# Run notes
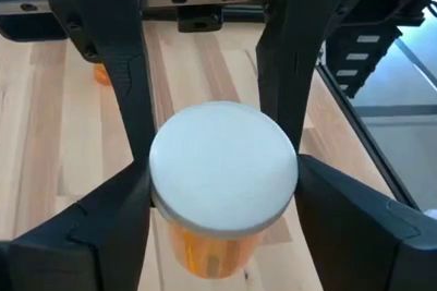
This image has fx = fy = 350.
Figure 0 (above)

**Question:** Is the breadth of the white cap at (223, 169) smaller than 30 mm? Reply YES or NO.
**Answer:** NO

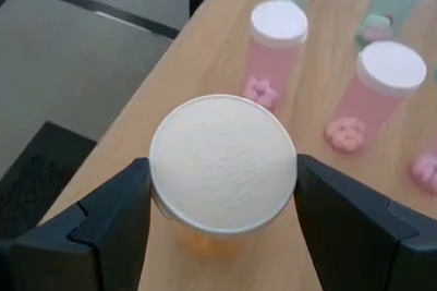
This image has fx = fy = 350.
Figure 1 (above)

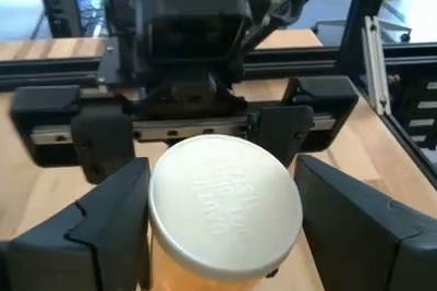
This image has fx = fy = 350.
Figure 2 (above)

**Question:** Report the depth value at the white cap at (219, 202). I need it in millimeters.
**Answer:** 97

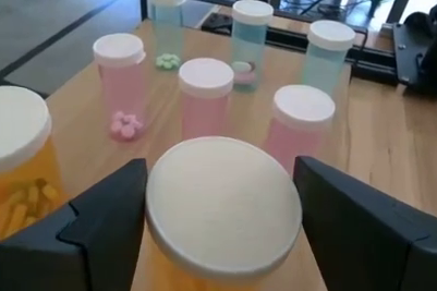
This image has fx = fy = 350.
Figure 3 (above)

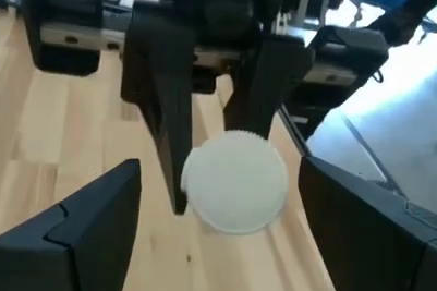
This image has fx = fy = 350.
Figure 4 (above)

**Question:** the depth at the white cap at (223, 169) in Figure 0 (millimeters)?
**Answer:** 97

